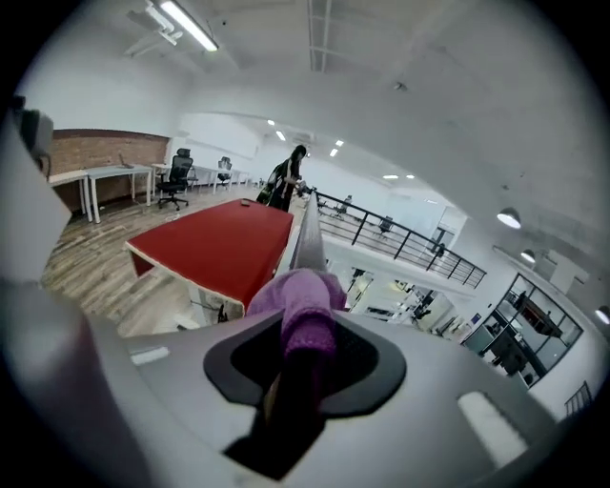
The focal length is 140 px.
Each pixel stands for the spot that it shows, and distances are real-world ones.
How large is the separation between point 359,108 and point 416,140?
1285mm

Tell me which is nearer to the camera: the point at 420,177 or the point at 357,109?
the point at 357,109

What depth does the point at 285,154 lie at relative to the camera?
21.186 feet

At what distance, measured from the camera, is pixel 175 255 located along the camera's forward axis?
427 mm

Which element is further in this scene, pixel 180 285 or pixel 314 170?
pixel 314 170

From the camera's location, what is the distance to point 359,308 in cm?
404.8

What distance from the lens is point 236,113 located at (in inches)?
86.97

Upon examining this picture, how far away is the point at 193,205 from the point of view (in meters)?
2.727

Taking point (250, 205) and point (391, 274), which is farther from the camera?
point (391, 274)

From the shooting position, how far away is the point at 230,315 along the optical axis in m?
1.057

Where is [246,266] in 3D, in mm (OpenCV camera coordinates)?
(-249, 112, 540)

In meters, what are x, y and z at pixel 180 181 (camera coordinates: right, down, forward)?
(-2.531, -1.121, 2.165)

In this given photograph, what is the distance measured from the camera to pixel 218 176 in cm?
445.6

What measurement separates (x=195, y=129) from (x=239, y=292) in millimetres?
4972

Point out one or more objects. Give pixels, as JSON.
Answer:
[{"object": "purple cloth", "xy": [301, 294]}]

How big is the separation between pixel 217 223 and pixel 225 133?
17.851ft

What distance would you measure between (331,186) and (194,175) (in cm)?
598.1

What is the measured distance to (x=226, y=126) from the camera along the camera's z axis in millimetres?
3847
